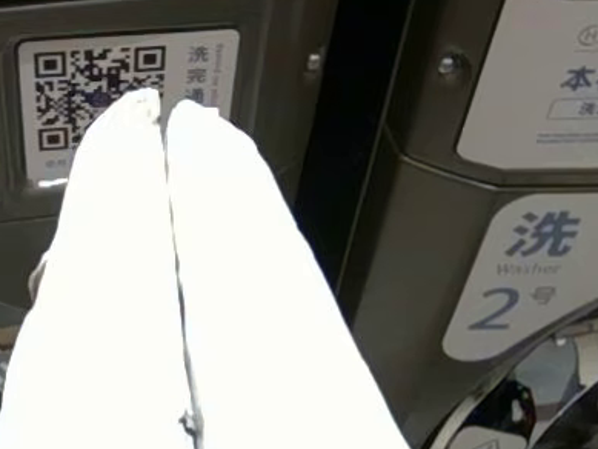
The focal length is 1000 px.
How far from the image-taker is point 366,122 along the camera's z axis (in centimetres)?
60.7

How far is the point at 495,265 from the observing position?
635 mm

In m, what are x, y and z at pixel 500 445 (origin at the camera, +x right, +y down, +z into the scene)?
(0.141, 0.161, 0.790)

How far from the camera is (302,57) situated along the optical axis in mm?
508

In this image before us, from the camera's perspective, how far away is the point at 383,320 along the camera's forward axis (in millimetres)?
681

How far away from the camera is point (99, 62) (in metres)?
0.457

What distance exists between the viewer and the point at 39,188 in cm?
50.2

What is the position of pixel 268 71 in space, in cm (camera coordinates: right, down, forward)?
(-1.6, -7.4, 49.5)

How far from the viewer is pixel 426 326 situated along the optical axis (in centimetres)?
67.5

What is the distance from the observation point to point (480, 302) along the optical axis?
0.658 m

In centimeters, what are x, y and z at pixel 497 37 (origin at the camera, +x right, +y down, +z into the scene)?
(9.2, -9.0, 51.7)

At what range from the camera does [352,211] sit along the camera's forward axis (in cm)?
65.6
